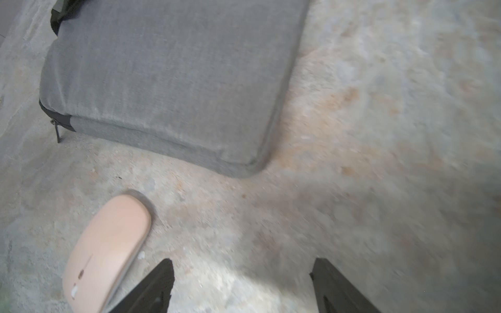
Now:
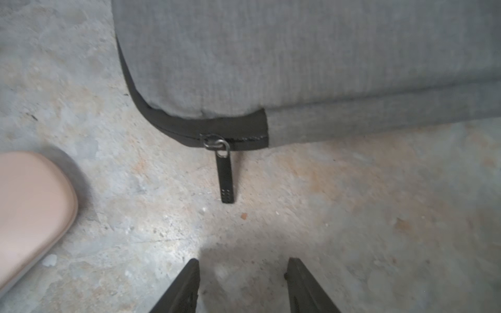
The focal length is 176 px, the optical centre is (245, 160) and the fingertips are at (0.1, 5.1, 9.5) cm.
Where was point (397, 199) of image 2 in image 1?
[338, 155]
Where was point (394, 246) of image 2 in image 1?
[345, 185]
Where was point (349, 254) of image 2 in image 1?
[316, 200]
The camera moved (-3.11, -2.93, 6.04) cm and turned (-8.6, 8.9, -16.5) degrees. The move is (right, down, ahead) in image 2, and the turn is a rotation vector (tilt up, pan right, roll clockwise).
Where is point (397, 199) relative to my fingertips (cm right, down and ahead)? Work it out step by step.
In image 1: (338, 155)
Lens distortion: small
Corrected for the turn = (338, 155) rotated by (8.6, -8.9, 16.5) degrees = (307, 151)
Shift in x = 307 - 397 = -90 px
Pixels from centre = 307 - 245 = 62 px
Depth = (focal length × move right - pixels from centre × move ahead) / shift = (176 × (-3.11) - 62 × 6.04) / (-90) = (-547.36 - 374.48) / (-90) = -921.84 / (-90) = 10.2 cm
Right of the camera ≈ 8.8 cm
Down from the camera ≈ 2.1 cm
Offset = (right, down, depth) - fingertips = (8.8, 2.1, 10.2) - (0.1, 5.1, 9.5) = (8.7, -3.0, 0.7) cm
Would closing now pinch that exact spot? no
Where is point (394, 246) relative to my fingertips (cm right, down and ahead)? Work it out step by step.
In image 1: (345, 185)
Lens distortion: small
Corrected for the turn = (345, 185) rotated by (8.6, -8.9, 16.5) degrees = (304, 179)
Shift in x = 304 - 394 = -90 px
Pixels from centre = 304 - 245 = 59 px
Depth = (focal length × move right - pixels from centre × move ahead) / shift = (176 × (-3.11) - 59 × 6.04) / (-90) = (-547.36 - 356.36) / (-90) = -903.72 / (-90) = 10.0 cm
Right of the camera ≈ 8.5 cm
Down from the camera ≈ 4.6 cm
Offset = (right, down, depth) - fingertips = (8.5, 4.6, 10.0) - (0.1, 5.1, 9.5) = (8.4, -0.5, 0.5) cm
Would closing now pinch that exact spot? no
